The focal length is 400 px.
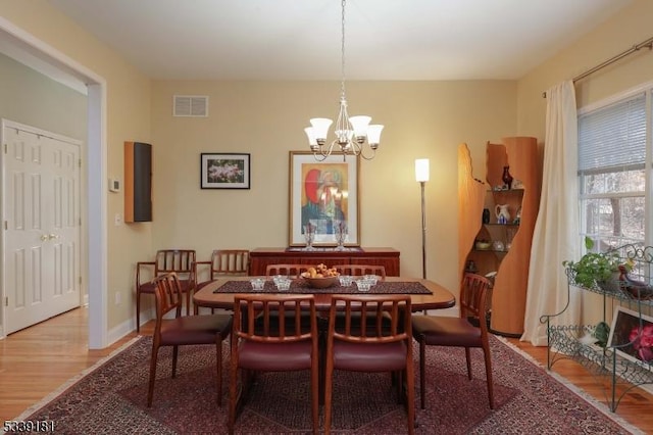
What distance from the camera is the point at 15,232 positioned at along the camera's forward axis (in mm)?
4078

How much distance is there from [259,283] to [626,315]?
2.55 m

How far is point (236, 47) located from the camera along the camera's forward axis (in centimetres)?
371

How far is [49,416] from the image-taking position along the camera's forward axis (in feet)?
7.80

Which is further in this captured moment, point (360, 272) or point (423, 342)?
point (360, 272)

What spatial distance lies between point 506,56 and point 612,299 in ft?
7.79

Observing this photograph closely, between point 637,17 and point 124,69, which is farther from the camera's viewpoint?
point 124,69

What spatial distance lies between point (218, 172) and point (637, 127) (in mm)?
3859

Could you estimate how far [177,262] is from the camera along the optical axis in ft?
14.8

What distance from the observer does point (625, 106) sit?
307 cm

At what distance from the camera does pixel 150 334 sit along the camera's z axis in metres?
4.03

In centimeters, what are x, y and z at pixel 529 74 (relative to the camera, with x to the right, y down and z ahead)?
(218, -154, 436)

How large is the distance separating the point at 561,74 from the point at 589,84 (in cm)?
42

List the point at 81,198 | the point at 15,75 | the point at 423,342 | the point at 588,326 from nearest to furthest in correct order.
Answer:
1. the point at 423,342
2. the point at 588,326
3. the point at 15,75
4. the point at 81,198

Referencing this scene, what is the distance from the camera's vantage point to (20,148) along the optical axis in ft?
13.6

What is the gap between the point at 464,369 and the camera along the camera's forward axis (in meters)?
3.13

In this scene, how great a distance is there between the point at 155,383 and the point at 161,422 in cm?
59

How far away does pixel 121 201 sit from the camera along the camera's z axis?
4.02 m

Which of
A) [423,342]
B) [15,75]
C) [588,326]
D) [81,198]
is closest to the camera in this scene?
[423,342]

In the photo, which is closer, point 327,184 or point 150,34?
point 150,34

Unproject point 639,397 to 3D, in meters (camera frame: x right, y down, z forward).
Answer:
(2.05, 1.18, 2.66)

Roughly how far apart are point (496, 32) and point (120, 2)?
2944 millimetres

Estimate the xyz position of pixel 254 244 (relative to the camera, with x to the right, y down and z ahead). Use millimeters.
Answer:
(-819, 308, 4602)
